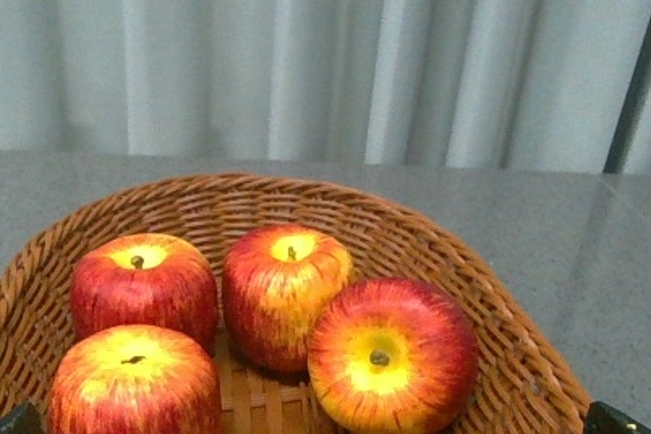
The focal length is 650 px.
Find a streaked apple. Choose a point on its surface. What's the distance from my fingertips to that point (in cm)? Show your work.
Where the fingertips would meet: at (301, 413), depth ≈ 10.2 cm
Streaked apple: at (394, 347), depth ≈ 26.0 cm
Forward = object depth − fingertip depth = 26.0 − 10.2 = 15.8 cm
Right of the fingertips ≈ 5.1 cm
Down from the fingertips ≈ 0.7 cm
Straight-line distance = √(forward² + right² + down²) = √(15.8² + 5.1² + 0.7²) = 16.6 cm
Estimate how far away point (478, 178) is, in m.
0.630
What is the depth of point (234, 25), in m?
0.634
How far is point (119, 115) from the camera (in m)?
0.671
